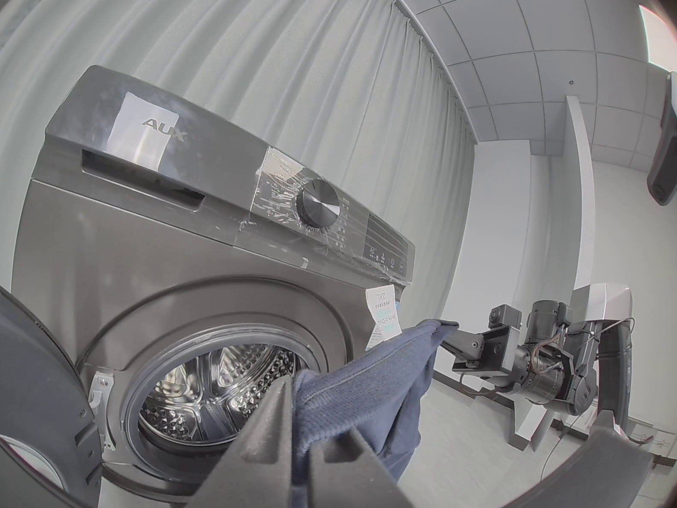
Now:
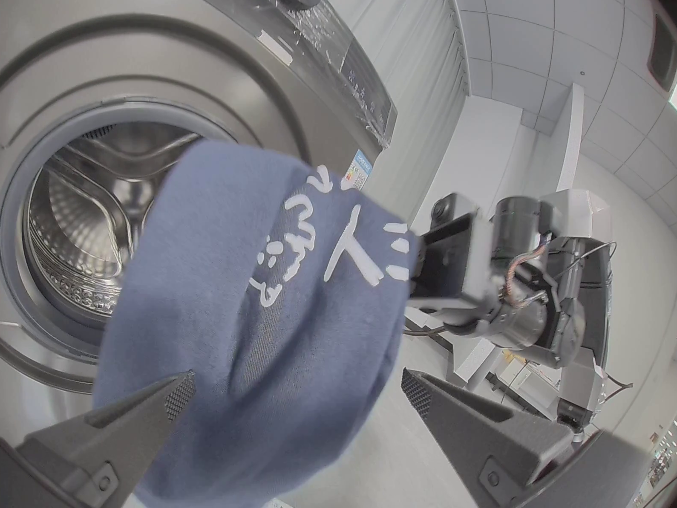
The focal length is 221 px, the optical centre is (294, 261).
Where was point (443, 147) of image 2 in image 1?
[464, 205]
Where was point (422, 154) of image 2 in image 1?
[446, 220]
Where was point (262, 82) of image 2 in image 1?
[308, 294]
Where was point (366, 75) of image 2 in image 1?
[384, 240]
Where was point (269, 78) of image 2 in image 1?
[310, 288]
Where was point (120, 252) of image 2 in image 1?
[189, 379]
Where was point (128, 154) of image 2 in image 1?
hidden
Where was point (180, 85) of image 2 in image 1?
[248, 314]
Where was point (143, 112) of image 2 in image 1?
[226, 342]
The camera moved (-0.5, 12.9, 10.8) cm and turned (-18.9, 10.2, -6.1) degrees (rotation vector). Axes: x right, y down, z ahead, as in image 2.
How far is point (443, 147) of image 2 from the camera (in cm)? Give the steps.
Match in image 1: (464, 205)
Lens distortion: too large to triangulate
Depth by eye ~ 199.4 cm
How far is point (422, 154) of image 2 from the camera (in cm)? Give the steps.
Match in image 1: (446, 220)
Lens distortion: too large to triangulate
Depth by eye ~ 170.2 cm
